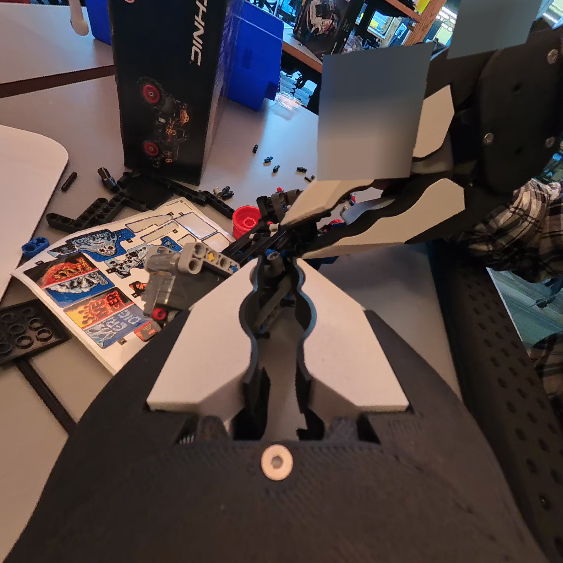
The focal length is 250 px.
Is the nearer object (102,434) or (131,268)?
(102,434)

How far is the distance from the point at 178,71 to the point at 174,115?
31 mm

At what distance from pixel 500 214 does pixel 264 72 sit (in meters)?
0.39

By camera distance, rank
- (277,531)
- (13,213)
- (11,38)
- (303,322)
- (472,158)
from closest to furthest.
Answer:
(277,531) < (303,322) < (472,158) < (13,213) < (11,38)

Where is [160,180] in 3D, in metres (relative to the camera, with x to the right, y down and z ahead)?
(-0.116, -0.096, 0.245)

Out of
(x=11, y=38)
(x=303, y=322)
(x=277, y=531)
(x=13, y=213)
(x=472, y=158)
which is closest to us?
(x=277, y=531)

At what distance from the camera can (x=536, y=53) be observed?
0.12 m

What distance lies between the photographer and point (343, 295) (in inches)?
4.04

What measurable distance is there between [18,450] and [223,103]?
392 millimetres

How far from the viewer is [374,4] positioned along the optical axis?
2004mm

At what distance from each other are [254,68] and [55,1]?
9.700ft

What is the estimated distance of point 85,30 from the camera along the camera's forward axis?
0.556 ft

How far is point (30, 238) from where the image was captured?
165mm

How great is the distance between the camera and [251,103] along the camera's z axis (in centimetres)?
44.7

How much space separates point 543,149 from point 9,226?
0.33 meters

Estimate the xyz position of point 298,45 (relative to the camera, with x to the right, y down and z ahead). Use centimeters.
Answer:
(9.6, -126.1, 139.2)

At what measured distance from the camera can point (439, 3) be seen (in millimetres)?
2565

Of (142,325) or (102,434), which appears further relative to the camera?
(142,325)

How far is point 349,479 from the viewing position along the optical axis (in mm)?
46

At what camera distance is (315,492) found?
44 mm

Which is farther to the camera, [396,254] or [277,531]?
[396,254]

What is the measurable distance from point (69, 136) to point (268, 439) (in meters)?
0.32

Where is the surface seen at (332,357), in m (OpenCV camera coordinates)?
(0.015, 0.023, 0.075)
